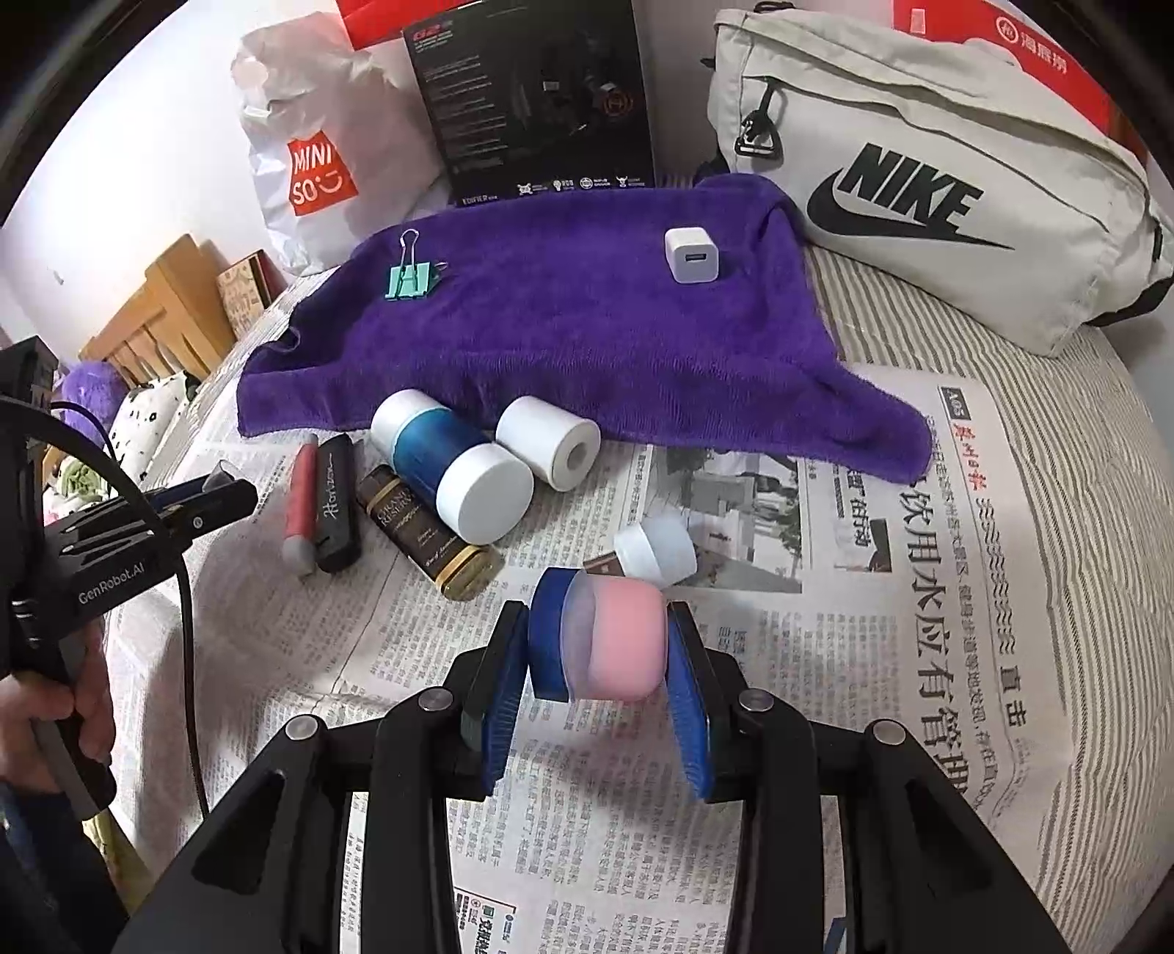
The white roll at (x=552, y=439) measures 2.4 centimetres across.
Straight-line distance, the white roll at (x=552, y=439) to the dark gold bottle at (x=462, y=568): 5.7 centimetres.
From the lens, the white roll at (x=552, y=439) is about 16.2 centimetres away.
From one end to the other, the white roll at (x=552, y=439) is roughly 4.0 centimetres.
